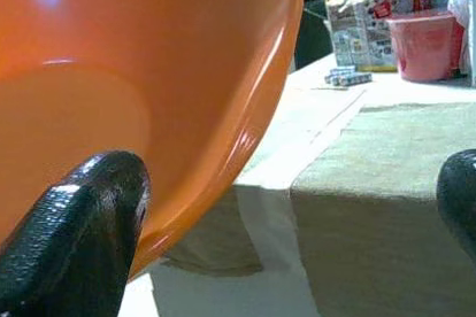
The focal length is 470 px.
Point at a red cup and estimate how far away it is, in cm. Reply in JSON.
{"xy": [425, 36], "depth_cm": 57.7}
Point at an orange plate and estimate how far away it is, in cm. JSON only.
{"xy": [73, 26], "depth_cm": 20.8}
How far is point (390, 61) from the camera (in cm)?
70.3
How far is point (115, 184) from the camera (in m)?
0.083
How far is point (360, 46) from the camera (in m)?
0.729
